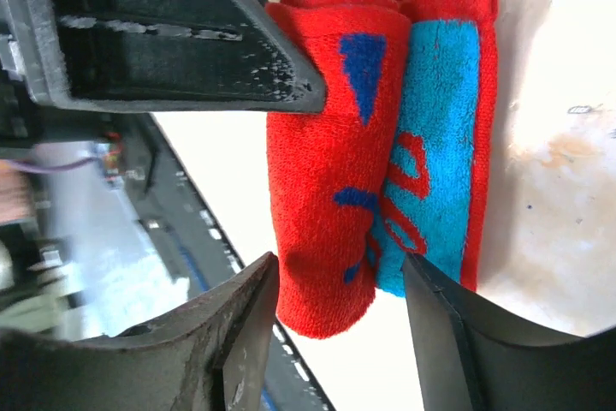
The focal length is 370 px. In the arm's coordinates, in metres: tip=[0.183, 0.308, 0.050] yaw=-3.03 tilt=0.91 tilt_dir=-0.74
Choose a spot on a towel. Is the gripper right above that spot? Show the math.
Towel: pixel (329, 147)
Where the gripper would land: (343, 258)
Gap right in the picture: about 0.000 m
Gap up in the picture: about 0.044 m
Picture right, in the arm's axes = (cos(yaw), sin(yaw)) = (cos(-3.03), sin(-3.03)) = (-0.994, -0.111)
Picture up, in the arm's axes = (-sin(yaw), cos(yaw)) = (0.111, -0.994)
Move = gap right * picture right + gap up * picture up = 0.000 * (-0.994, -0.111) + 0.044 * (0.111, -0.994) = (0.005, -0.044) m
New position = tip + move = (0.183, 0.308) + (0.005, -0.044) = (0.188, 0.264) m
Length of the move = sqrt(0.005^2 + (-0.044)^2) = 0.044 m
Lined up (within 0.02 m)? 0.044 >= 0.02, so no
